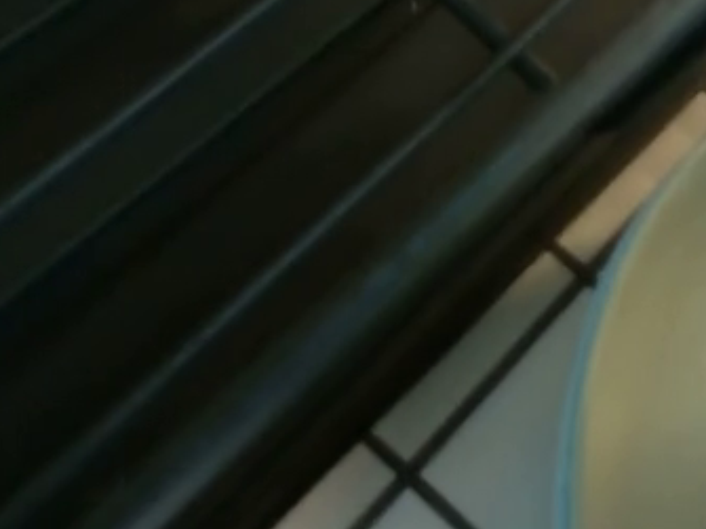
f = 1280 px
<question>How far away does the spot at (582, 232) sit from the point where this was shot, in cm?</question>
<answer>Roughly 21.1 cm.</answer>
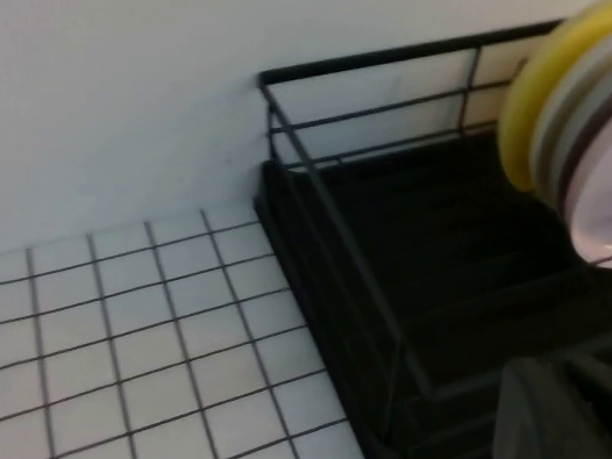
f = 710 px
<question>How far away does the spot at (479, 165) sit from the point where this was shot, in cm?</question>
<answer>Roughly 67.0 cm.</answer>
